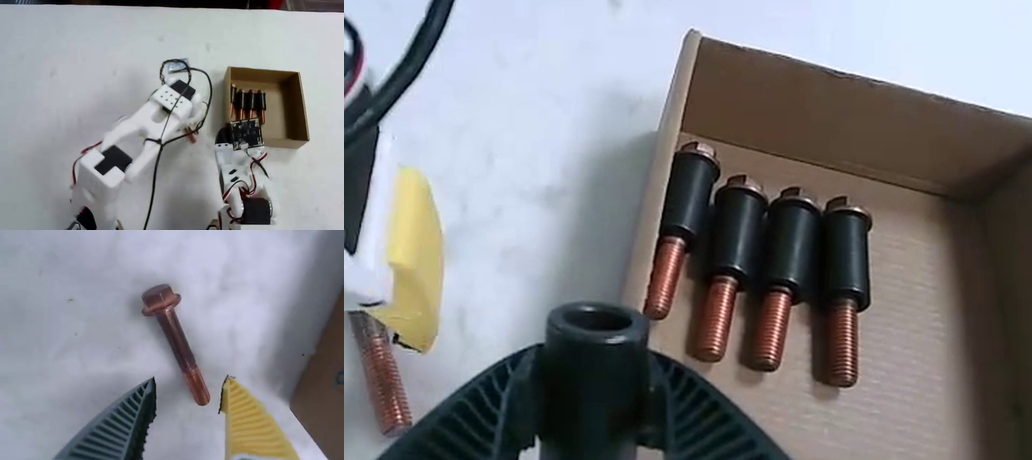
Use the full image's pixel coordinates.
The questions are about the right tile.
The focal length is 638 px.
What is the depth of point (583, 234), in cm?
24.1
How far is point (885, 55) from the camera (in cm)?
32.6
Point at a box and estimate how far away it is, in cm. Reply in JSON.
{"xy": [833, 113], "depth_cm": 24.9}
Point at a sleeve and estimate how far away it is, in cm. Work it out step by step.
Pixel: (594, 418)
Endpoints: (540, 409), (646, 409)
Size in the image = 646 - 540 = 106 px
True size ≈ 2.1 cm
Distance = focal length * true size / size in the image = 638 * 2.1 / 106 = 12.6 cm
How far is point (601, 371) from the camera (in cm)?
11.7
